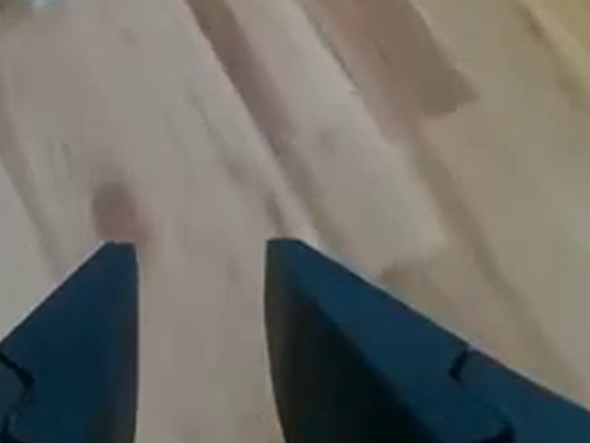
Is distance camera to the spot at pixel x=513, y=361 smaller than 50 cm? Reply YES or NO.
YES
How far away does the spot at pixel x=407, y=406 sit from the point where this was shot in cm?
6.9 cm
Work out how far the spot at pixel x=407, y=406 is from the spot at pixel x=388, y=12. In cm, please.
32.6 cm
The spot at pixel x=102, y=177 nearer to the lens than the spot at pixel x=388, y=12? Reply YES or NO.
YES
